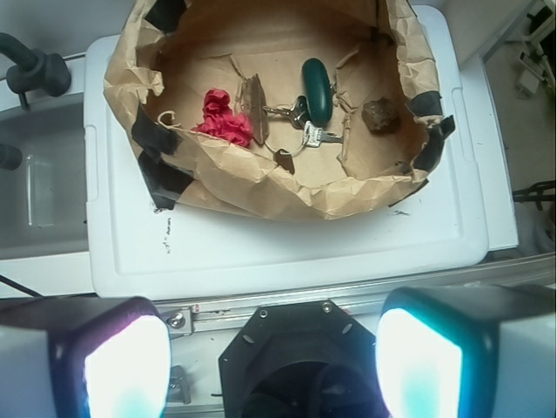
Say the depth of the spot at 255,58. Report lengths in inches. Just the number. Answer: 12.0
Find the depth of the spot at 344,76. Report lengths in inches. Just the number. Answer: 11.9
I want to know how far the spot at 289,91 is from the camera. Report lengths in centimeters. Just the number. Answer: 30.3
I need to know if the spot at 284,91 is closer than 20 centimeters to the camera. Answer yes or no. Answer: No.
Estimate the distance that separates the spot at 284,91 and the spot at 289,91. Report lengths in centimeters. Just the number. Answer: 0.6
